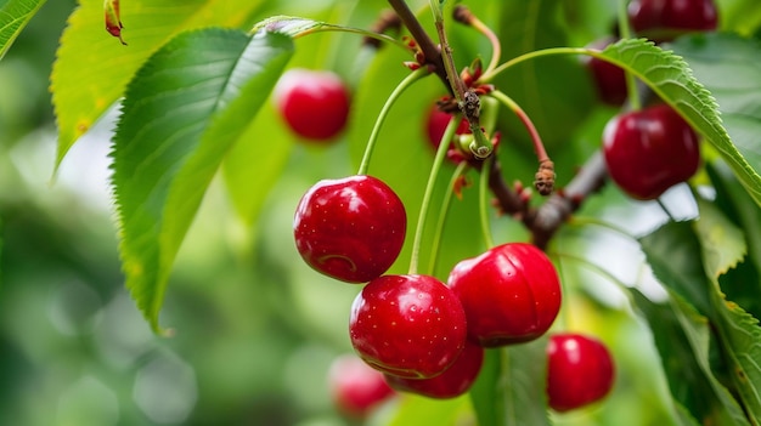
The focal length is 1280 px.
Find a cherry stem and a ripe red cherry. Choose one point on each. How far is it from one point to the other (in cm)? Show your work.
Cherry stem: pixel (430, 191), depth ≈ 27.6 cm
Ripe red cherry: pixel (407, 325), depth ≈ 25.6 cm
Offset in the image plane ≈ 2.8 cm
Depth offset = 27.6 - 25.6 = 2.0 cm
Total distance = √(offset in the image plane² + depth offset²) = √(2.8² + 2.0²) = 3.4 cm
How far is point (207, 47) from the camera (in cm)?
28.4
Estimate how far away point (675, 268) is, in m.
0.318
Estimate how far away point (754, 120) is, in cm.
28.7
